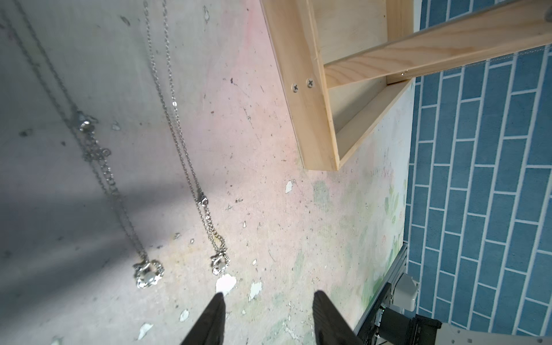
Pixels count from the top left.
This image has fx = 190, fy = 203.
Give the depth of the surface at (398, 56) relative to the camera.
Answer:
118 millimetres
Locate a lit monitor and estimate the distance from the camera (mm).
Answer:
Not in this picture
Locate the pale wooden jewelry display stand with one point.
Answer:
(301, 89)
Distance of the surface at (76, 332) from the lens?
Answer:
93 millimetres
